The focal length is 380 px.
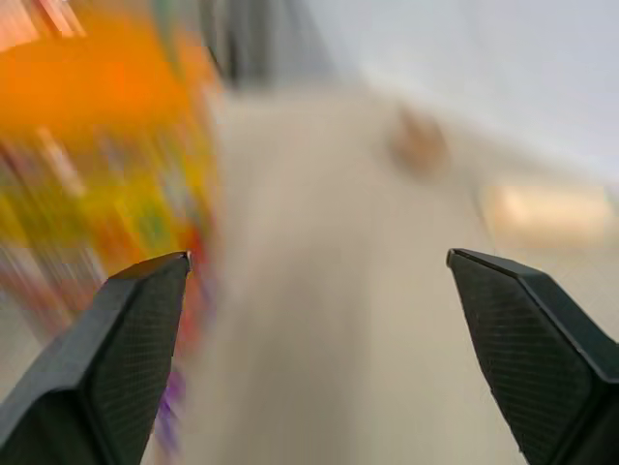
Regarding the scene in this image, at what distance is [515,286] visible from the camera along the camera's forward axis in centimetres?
7.4

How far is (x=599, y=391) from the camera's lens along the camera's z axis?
5.6 cm

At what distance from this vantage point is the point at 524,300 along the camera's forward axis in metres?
0.071

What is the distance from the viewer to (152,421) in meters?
0.077

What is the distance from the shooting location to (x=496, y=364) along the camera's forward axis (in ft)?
0.265

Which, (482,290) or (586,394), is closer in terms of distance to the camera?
(586,394)

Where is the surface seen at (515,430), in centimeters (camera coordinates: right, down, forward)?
(4.1, 3.9, 7.4)

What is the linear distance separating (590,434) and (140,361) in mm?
75

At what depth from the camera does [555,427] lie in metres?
0.063

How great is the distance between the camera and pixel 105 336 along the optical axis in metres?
0.060

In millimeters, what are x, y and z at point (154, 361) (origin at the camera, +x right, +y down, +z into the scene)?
(-31, 27, 78)

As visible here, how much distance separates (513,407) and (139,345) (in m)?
0.073

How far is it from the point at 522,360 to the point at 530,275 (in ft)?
0.054

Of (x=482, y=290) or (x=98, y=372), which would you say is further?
(x=482, y=290)

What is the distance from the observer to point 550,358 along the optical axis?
6.4cm

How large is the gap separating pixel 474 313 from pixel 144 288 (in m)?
0.075

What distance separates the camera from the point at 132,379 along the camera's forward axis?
6.7 centimetres

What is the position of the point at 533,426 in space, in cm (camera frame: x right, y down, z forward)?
(4.2, 3.5, 6.9)

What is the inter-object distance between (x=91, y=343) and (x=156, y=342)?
0.020 m
